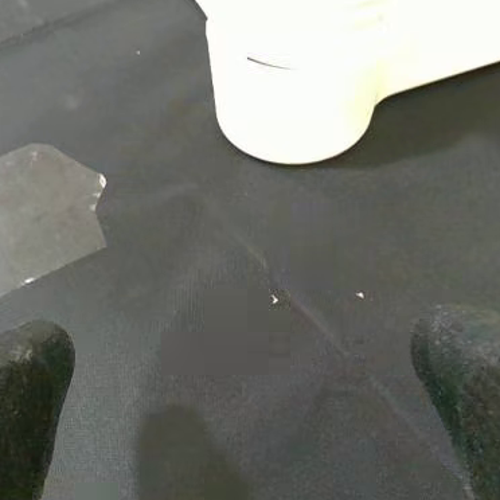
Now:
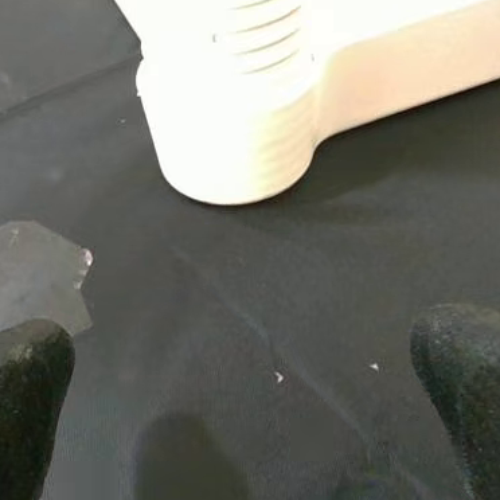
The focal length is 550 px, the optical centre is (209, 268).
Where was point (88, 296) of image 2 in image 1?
[102, 218]
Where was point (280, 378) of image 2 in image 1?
[275, 300]
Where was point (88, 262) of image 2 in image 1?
[102, 186]
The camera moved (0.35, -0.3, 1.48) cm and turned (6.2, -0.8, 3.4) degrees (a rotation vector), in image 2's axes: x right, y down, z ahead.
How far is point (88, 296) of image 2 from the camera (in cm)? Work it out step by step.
Same point in image 1: (102, 218)
Lens distortion: small
Without the rotation = (102, 218) rotated by (-6.2, 0.8, -3.4) degrees = (109, 284)
Parallax in x = 109 − 88 = 21 px
Pixels from centre = 109 − 209 = -100 px
Depth = (focal length × move right − pixels from centre × move ahead) / parallax = (550 × 0.35 − (-100) × 1.48) / 21 = (192.5 − (-148)) / 21 = 340.5 / 21 = 16.2 cm
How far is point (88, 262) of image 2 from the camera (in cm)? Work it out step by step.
Same point in image 1: (102, 186)
Lens distortion: small
Without the rotation = (102, 186) rotated by (-6.2, 0.8, -3.4) degrees = (108, 252)
Parallax in x = 108 − 88 = 20 px
Pixels from centre = 108 − 209 = -101 px
Depth = (focal length × move right − pixels from centre × move ahead) / parallax = (550 × 0.35 − (-101) × 1.48) / 20 = (192.5 − (-149.48)) / 20 = 341.98 / 20 = 17.1 cm
